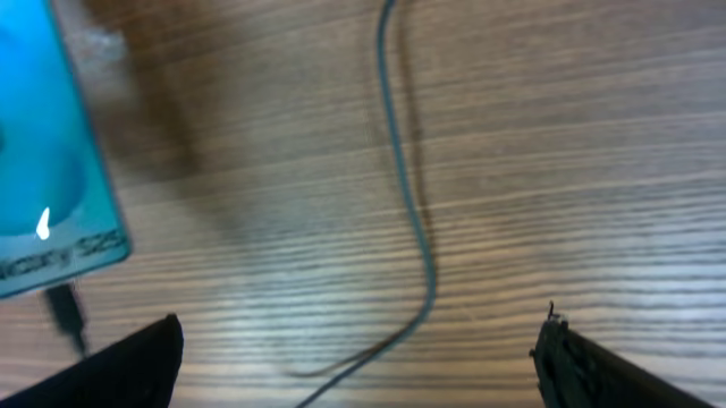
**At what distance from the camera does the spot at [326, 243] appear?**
about 220 mm

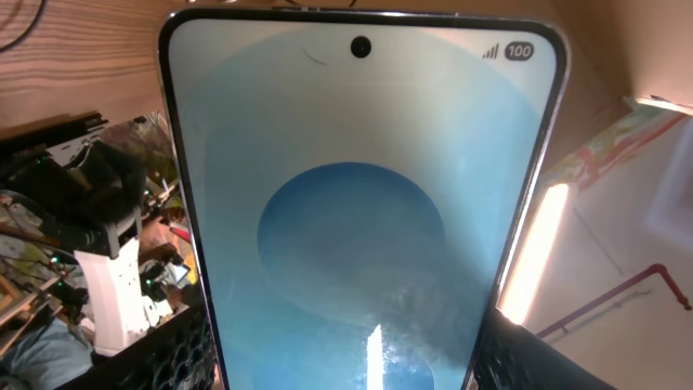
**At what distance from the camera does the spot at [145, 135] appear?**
about 2033 mm

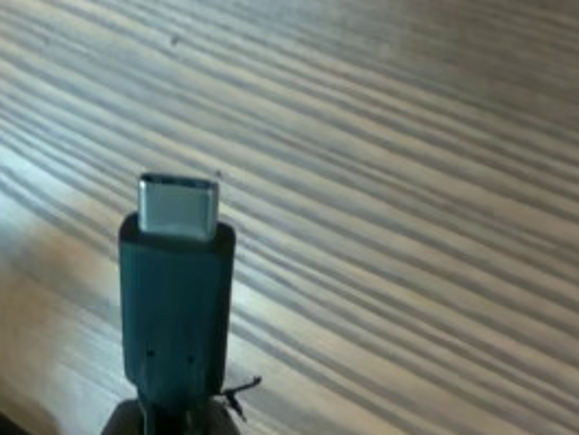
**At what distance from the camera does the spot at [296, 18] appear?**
about 249 mm

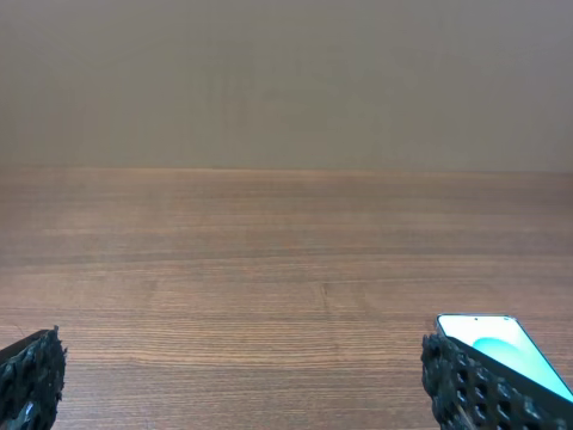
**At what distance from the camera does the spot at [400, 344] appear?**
about 330 mm

